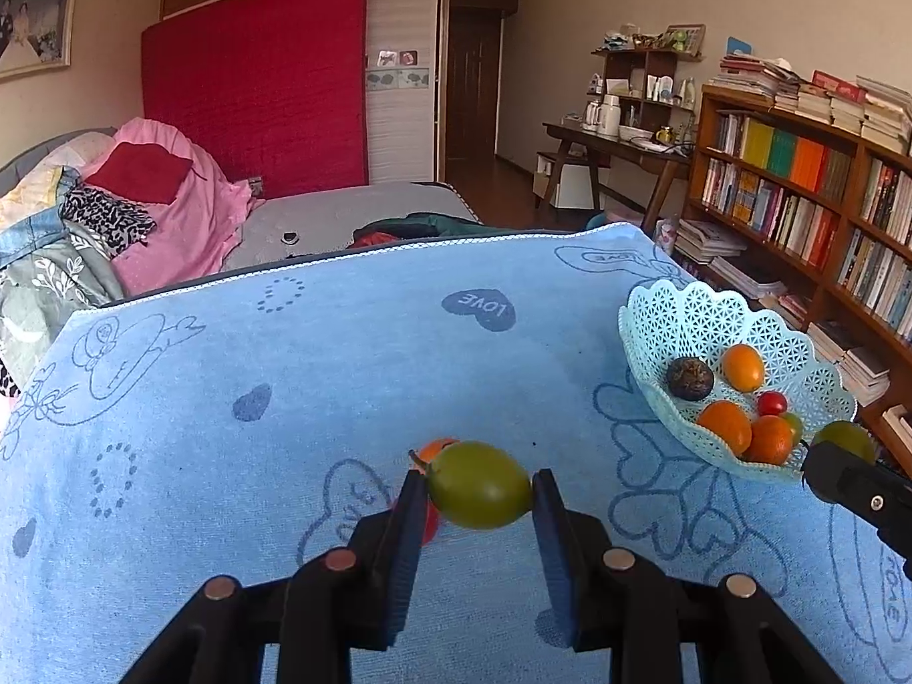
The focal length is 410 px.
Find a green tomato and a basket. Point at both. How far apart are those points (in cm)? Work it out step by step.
Green tomato: pixel (478, 485), depth: about 11.0 cm
Basket: pixel (663, 325), depth: about 32.2 cm
Offset in the image plane: about 17.3 cm
Depth offset = 32.2 - 11.0 = 21.2 cm
Total distance = sqrt(offset in the image plane^2 + depth offset^2) = sqrt(17.3^2 + 21.2^2) = 27.4 cm
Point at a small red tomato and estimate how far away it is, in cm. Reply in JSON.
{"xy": [771, 403], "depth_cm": 26.6}
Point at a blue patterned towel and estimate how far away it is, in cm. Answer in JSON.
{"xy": [192, 434], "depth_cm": 23.7}
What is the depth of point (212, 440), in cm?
23.7
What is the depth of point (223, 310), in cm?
35.6
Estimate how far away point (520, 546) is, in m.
0.207
